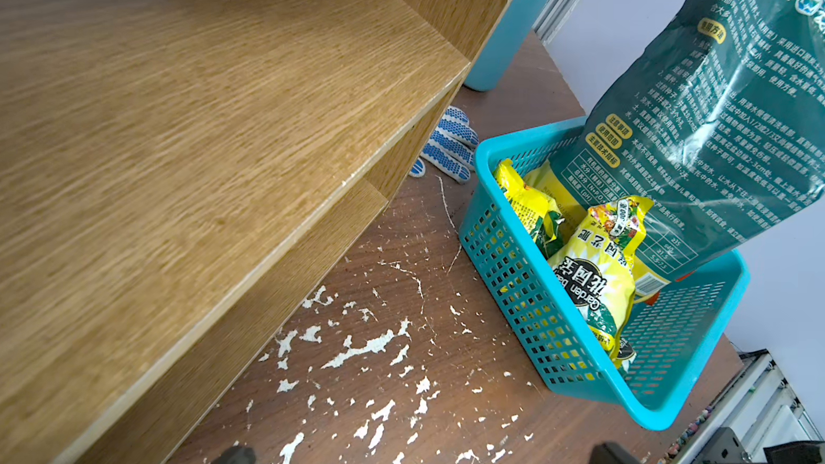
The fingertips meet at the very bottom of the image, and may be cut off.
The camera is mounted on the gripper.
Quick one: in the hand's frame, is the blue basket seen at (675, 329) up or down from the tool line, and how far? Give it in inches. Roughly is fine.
In the gripper's own frame, the vertical correction needed to align with the blue basket seen at (675, 329) is 6 in down.

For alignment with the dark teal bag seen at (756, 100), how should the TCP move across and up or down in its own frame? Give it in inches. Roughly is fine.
To line the gripper up with the dark teal bag seen at (756, 100) in its own frame, it should move 11 in right and 3 in up.

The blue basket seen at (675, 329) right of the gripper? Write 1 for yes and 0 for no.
1

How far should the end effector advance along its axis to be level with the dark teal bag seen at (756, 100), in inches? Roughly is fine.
Along the tool axis, the dark teal bag seen at (756, 100) sits beyond the tool tip by 10 in.

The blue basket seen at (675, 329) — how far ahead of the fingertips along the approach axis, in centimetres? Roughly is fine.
The remaining forward travel before the fingers are even with the blue basket seen at (675, 329) is 25 cm.

